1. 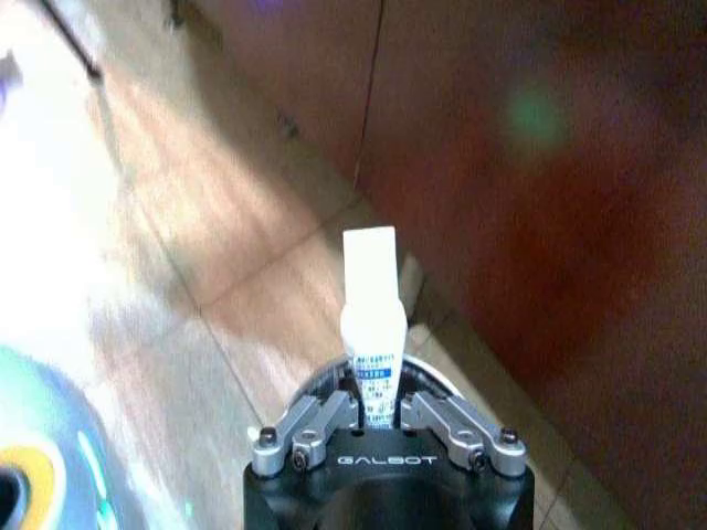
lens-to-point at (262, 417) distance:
72 cm
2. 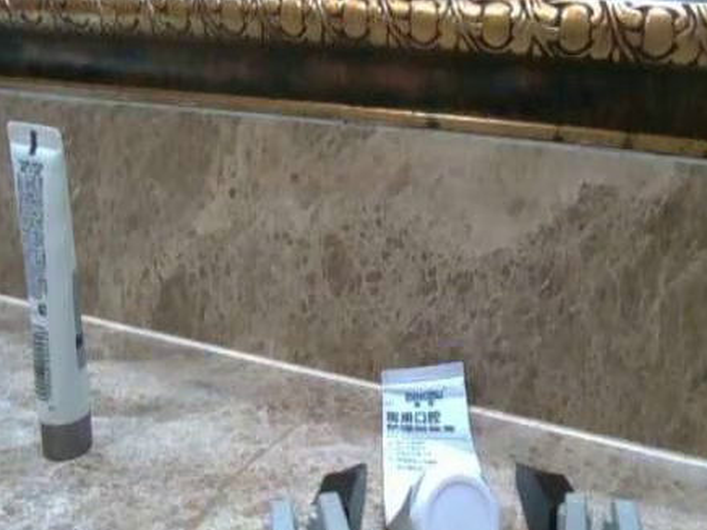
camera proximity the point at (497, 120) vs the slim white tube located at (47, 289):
the slim white tube located at (47, 289)
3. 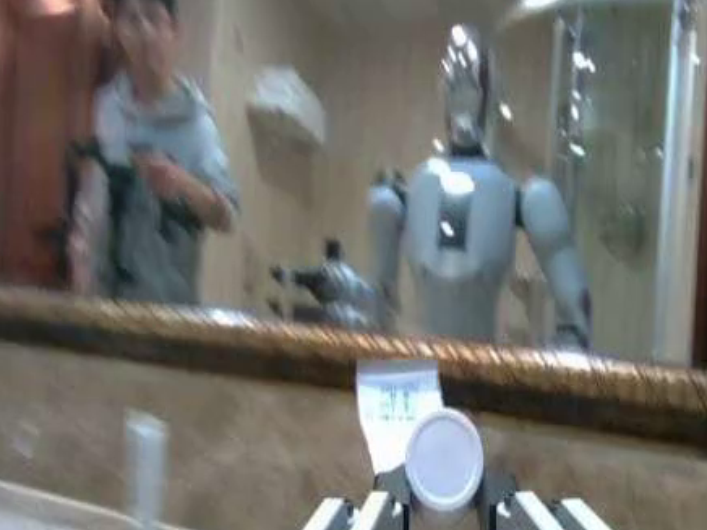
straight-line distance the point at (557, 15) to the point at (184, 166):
127 cm
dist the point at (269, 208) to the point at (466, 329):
139 cm
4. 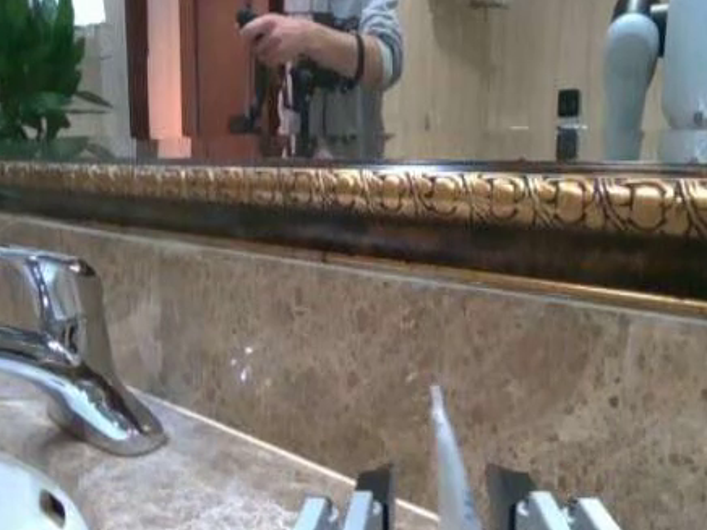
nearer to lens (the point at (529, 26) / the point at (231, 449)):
the point at (231, 449)
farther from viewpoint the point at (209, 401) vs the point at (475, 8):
the point at (475, 8)
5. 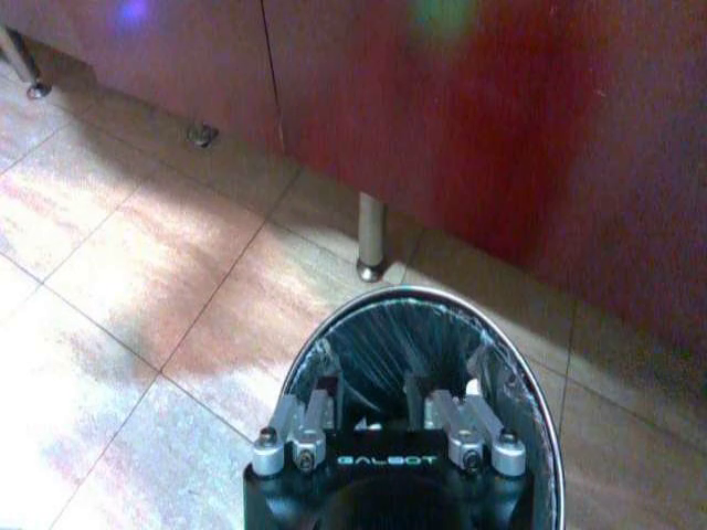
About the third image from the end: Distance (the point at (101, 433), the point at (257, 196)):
170 cm
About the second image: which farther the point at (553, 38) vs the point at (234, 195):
the point at (234, 195)
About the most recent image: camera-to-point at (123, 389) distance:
73 cm
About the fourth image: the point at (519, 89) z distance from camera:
217 cm
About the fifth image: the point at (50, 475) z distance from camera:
66 cm
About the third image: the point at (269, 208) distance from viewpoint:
237 cm
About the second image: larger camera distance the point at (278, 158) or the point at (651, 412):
the point at (278, 158)
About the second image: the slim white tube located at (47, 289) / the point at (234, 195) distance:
13 cm
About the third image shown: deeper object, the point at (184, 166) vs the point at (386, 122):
the point at (386, 122)
